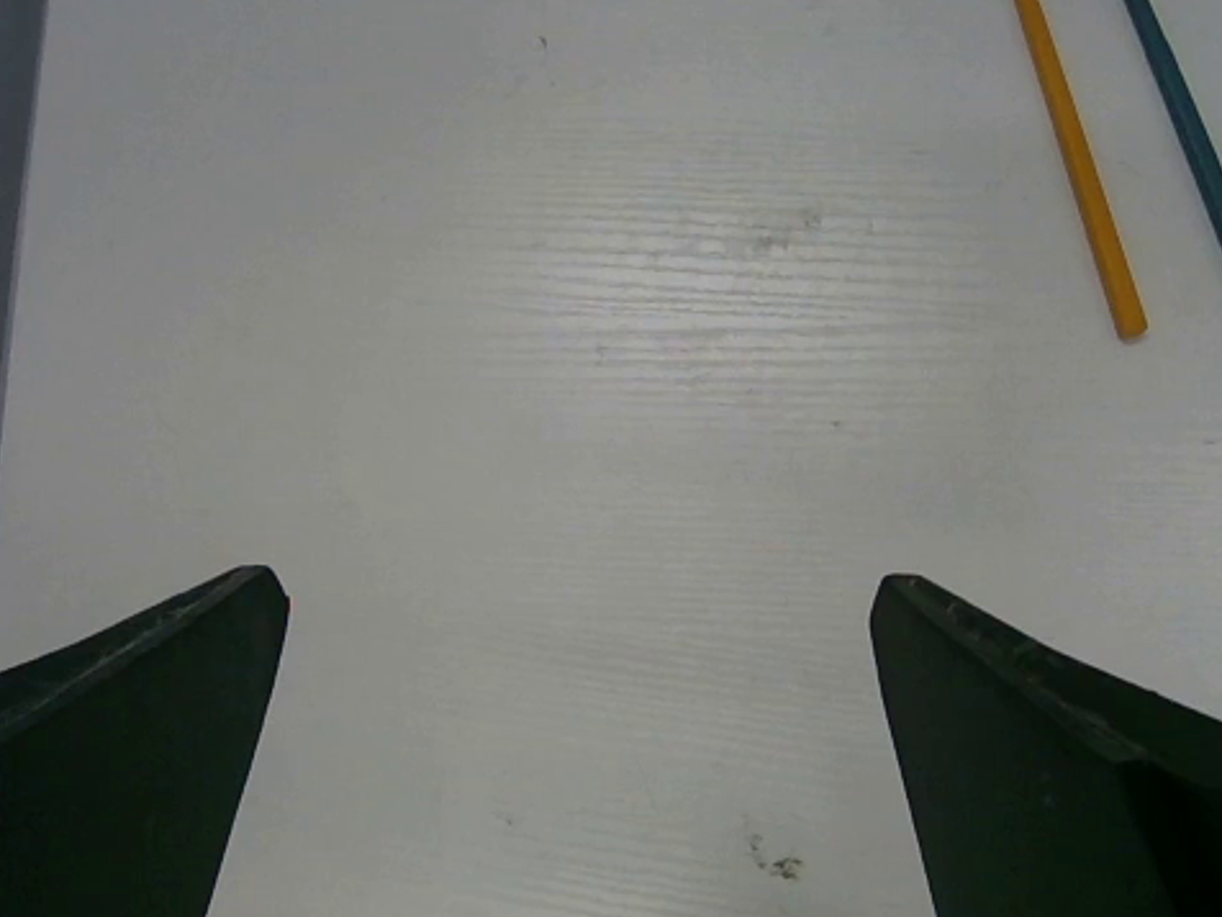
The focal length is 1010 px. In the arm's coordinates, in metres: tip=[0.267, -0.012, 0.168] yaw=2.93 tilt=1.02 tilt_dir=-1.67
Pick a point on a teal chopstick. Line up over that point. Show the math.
Teal chopstick: at (1177, 104)
Where the gripper would land: (689, 600)
Gap right in the image ≈ 0.142 m
Gap up in the image ≈ 0.139 m
Image right, in the arm's axes = (cos(yaw), sin(yaw)) = (cos(2.93), sin(2.93)) = (-0.978, 0.210)
Image up, in the arm's axes = (-sin(yaw), cos(yaw)) = (-0.210, -0.978)
Move = gap right × image right + gap up × image up = 0.142 × (-0.978, 0.210) + 0.139 × (-0.210, -0.978) = (-0.168, -0.106) m
Target = tip + move = (0.267, -0.012) + (-0.168, -0.106) = (0.099, -0.118) m
Length of the move = √((-0.168)² + (-0.106)²) = 0.199 m
Lined up already (within 0.02 m)? 0.199 ≥ 0.02, so no
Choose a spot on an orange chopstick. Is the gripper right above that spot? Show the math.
Orange chopstick: at (1053, 91)
Where the gripper would land: (689, 600)
Gap right in the image ≈ 0.110 m
Gap up in the image ≈ 0.146 m
Image right, in the arm's axes = (cos(yaw), sin(yaw)) = (cos(2.93), sin(2.93)) = (-0.978, 0.210)
Image up, in the arm's axes = (-sin(yaw), cos(yaw)) = (-0.210, -0.978)
Move = gap right × image right + gap up × image up = 0.110 × (-0.978, 0.210) + 0.146 × (-0.210, -0.978) = (-0.138, -0.120) m
Target = tip + move = (0.267, -0.012) + (-0.138, -0.120) = (0.129, -0.132) m
Length of the move = √((-0.138)² + (-0.120)²) = 0.183 m
Lined up (within 0.02 m)? 0.183 ≥ 0.02, so no
